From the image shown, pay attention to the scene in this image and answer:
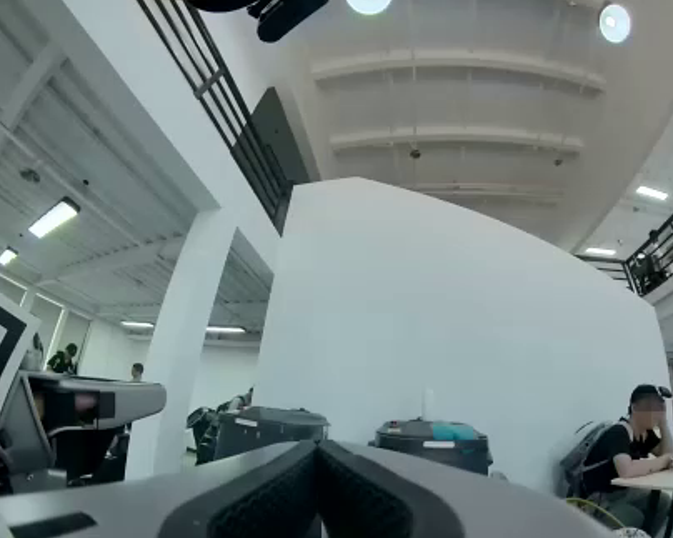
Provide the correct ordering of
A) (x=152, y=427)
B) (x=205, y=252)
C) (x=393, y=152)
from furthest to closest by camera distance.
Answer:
(x=393, y=152)
(x=205, y=252)
(x=152, y=427)

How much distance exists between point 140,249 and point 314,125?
3.524 m

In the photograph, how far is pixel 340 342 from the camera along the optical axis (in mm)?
2068

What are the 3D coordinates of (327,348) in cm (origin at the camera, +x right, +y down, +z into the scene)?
(-7.3, 67.6, 205.8)

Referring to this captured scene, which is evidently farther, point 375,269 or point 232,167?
point 375,269

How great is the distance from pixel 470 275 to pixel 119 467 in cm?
303.1

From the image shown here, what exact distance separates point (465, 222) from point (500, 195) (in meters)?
4.571

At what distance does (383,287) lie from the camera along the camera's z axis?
2.275m

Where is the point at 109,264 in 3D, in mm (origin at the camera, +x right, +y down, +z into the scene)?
(-3075, -196, 2706)

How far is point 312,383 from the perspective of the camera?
191.6 cm

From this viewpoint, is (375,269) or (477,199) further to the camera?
(477,199)

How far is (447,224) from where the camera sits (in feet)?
8.372

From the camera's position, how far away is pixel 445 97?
446.4 centimetres

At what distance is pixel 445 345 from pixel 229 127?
277.0 cm

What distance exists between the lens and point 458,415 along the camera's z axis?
5.283 feet

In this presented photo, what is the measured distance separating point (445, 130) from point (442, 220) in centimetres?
361.5

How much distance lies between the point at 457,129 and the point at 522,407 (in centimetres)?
536.7

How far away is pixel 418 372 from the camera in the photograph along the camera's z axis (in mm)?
1832

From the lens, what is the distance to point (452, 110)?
4665 millimetres

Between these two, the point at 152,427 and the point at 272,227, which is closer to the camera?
the point at 152,427

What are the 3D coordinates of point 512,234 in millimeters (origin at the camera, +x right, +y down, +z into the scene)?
(1807, -413, 2384)

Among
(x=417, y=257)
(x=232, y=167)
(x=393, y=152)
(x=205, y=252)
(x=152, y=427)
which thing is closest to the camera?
(x=152, y=427)

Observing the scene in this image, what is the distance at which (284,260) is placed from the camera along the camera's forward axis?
2.657m
